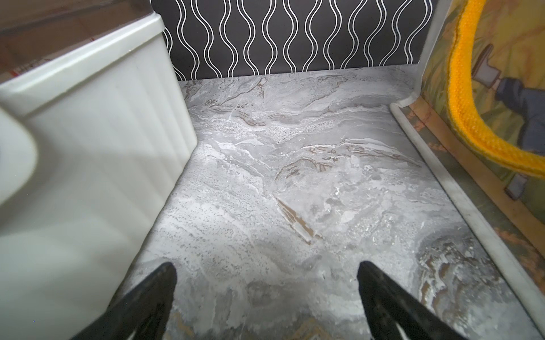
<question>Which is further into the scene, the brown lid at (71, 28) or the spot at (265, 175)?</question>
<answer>the spot at (265, 175)</answer>
